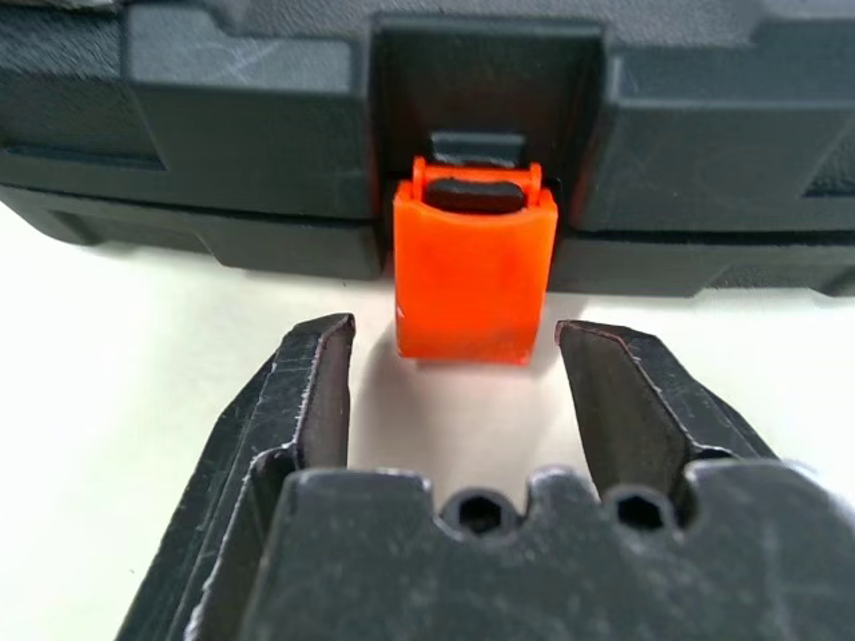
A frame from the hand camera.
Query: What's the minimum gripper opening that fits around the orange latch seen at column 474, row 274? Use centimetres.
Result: 2.8 centimetres
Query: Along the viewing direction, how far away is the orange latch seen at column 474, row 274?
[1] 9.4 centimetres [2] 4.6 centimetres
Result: 1
